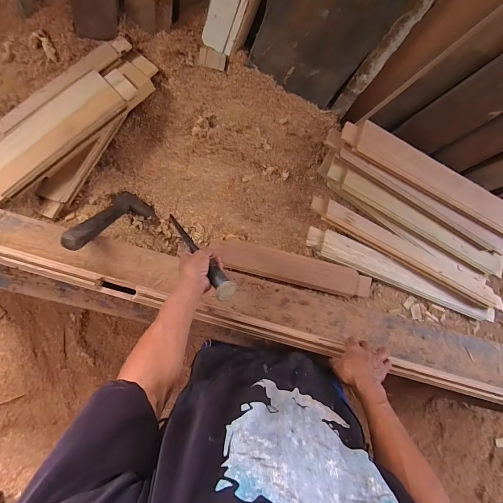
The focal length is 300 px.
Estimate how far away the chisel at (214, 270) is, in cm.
69.0
